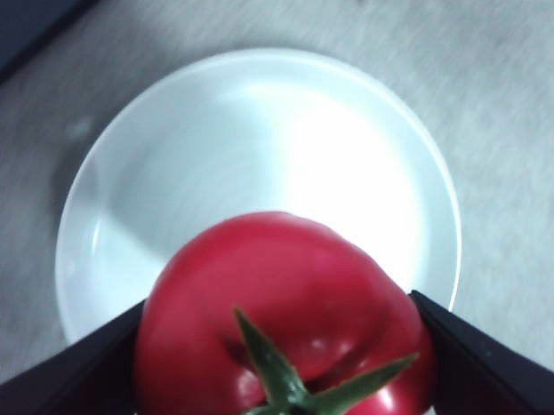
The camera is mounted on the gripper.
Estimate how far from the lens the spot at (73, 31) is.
7.4 inches
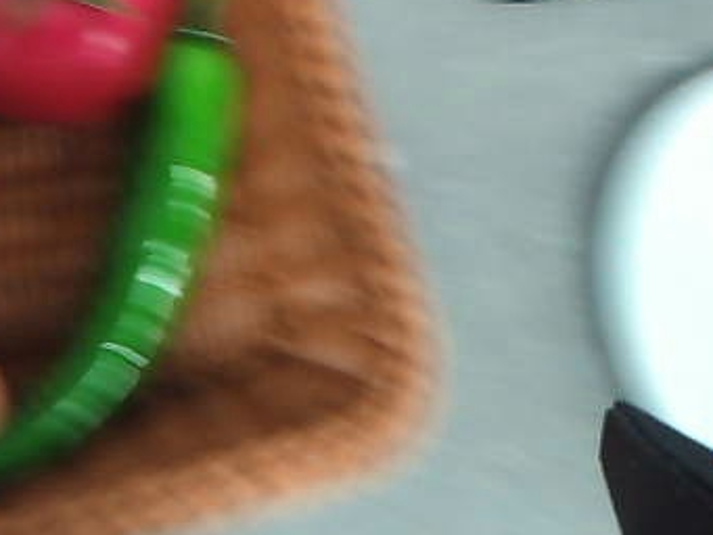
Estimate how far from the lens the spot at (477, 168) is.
13.9 inches
